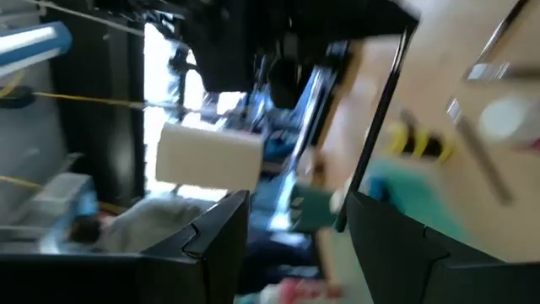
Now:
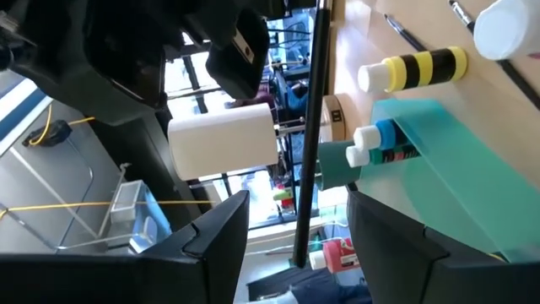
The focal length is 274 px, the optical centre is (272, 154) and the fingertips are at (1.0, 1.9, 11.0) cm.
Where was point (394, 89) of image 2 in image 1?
[392, 152]
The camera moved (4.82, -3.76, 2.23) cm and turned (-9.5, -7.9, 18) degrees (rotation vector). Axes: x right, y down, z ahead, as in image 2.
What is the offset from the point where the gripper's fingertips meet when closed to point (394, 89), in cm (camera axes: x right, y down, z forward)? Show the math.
Same point in image 1: (392, 152)
Lens distortion: small
With the camera's turn undone = (392, 152) rotated by (9.5, 7.9, -18) degrees = (429, 57)
Shift in x = 429 - 394 = 35 px
Pixels from centre = 429 - 272 = 157 px
Depth = (focal length * move right - pixels from centre * move ahead) / shift = (274 * 4.82 - 157 * 2.23) / 35 = (1320.68 - 350.11) / 35 = 970.57 / 35 = 27.7 cm
Right of the camera = (x - centre x) * depth / focal length = (394 - 272) * 27.7 / 274 = 12.3 cm
Down from the camera = (y - centre y) * depth / focal length = (89 - 154) * 27.7 / 274 = -6.6 cm
From the fingertips = (right, down, depth) - fingertips = (12.3, -6.6, 27.7) - (1.0, 1.9, 11.0) = (11.3, -8.5, 16.7) cm
Between the fingers? no
